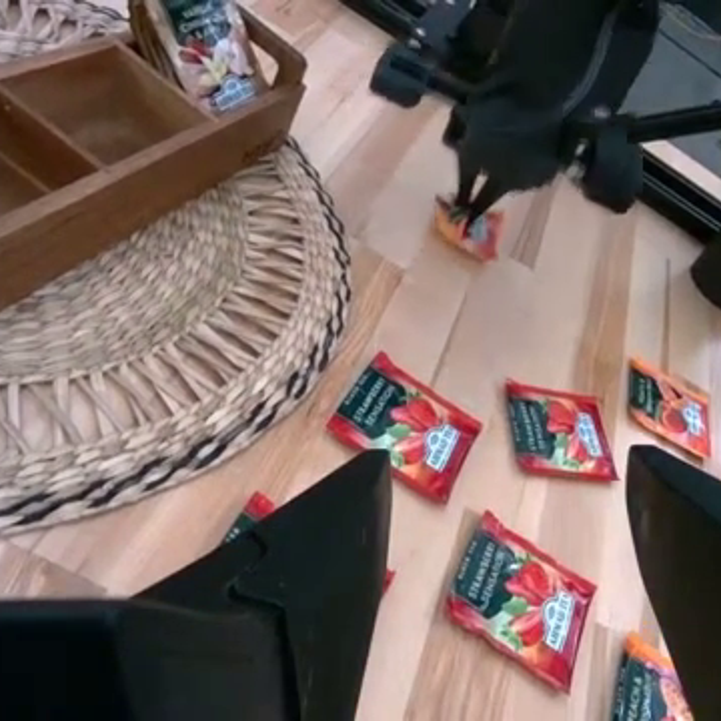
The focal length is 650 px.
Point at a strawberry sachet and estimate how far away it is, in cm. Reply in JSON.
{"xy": [519, 599], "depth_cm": 33.1}
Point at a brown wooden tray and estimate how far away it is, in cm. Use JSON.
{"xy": [21, 161], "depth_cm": 31.5}
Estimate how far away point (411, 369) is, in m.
0.391
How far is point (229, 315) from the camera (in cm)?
34.6
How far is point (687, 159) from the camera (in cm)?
78.3
